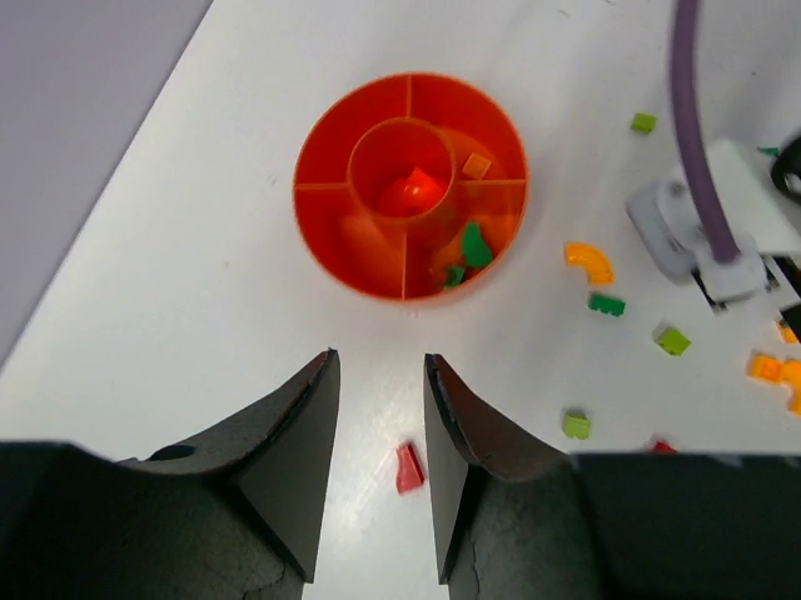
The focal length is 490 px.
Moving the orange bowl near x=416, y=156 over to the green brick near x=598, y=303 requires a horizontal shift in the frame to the right.
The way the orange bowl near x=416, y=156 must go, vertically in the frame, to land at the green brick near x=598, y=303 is down.
